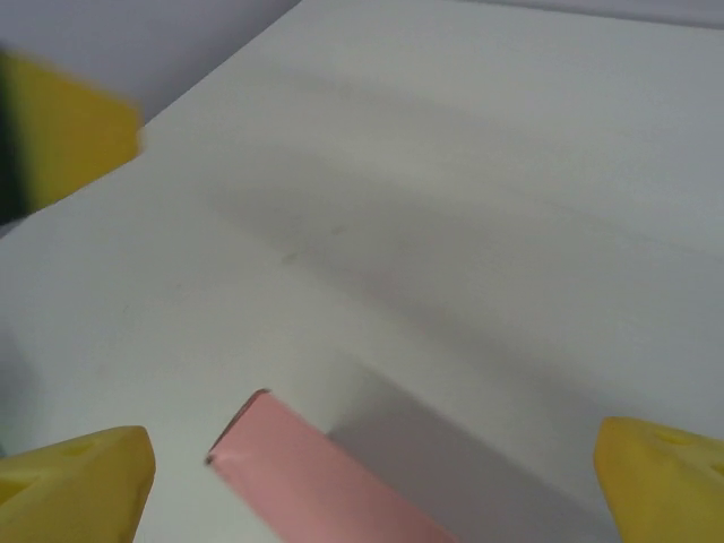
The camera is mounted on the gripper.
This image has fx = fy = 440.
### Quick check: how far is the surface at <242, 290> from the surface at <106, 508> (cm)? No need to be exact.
31 cm

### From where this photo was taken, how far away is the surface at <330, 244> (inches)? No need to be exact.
15 in

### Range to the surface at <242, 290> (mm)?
388 mm

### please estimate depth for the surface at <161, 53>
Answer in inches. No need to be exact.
22 in

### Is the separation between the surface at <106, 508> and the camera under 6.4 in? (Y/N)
Y

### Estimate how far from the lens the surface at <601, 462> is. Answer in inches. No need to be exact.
4 in

